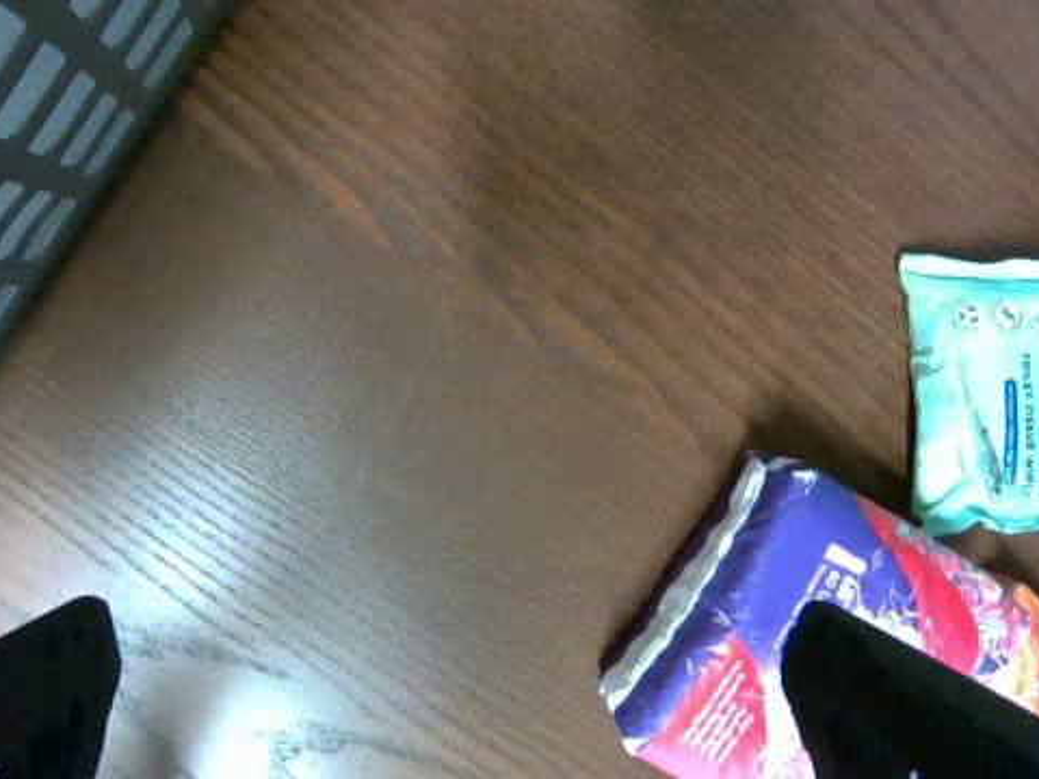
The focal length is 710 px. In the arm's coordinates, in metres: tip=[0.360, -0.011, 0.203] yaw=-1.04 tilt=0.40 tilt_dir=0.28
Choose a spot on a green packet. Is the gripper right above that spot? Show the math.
Green packet: pixel (1007, 317)
Going straight down, the gripper lands at: (393, 434)
Error right in the image ≈ 0.255 m
Error up in the image ≈ 0.055 m
Image right, in the arm's axes = (cos(yaw), sin(yaw)) = (cos(-1.04), sin(-1.04)) = (0.506, -0.862)
Image up, in the arm's axes = (-sin(yaw), cos(yaw)) = (0.862, 0.506)
Move = error right · image right + error up · image up = 0.255 · (0.506, -0.862) + 0.055 · (0.862, 0.506) = (0.176, -0.192) m
New position = tip + move = (0.360, -0.011) + (0.176, -0.192) = (0.536, -0.203) m
Length of the move = √(0.176² + (-0.192)²) = 0.260 m
Lined up (within 0.02 m)? 0.260 ≥ 0.02, so no
